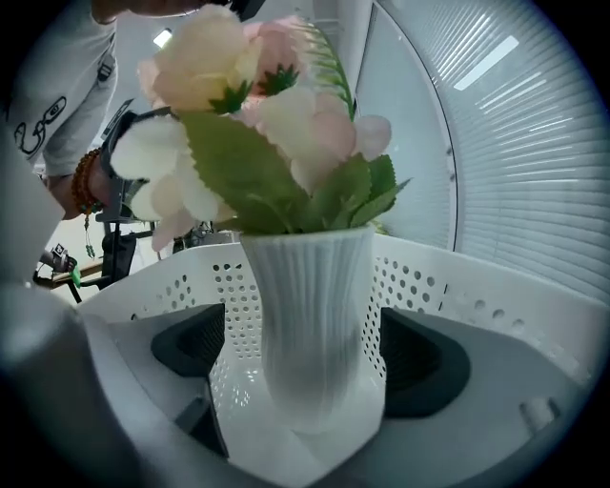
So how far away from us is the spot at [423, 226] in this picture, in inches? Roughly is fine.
25
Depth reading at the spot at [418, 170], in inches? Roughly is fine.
24
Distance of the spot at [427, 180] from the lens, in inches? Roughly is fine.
22
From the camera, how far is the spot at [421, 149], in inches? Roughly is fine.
22
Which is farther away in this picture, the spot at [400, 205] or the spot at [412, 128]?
spot at [400, 205]
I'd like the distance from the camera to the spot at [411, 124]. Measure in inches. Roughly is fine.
23
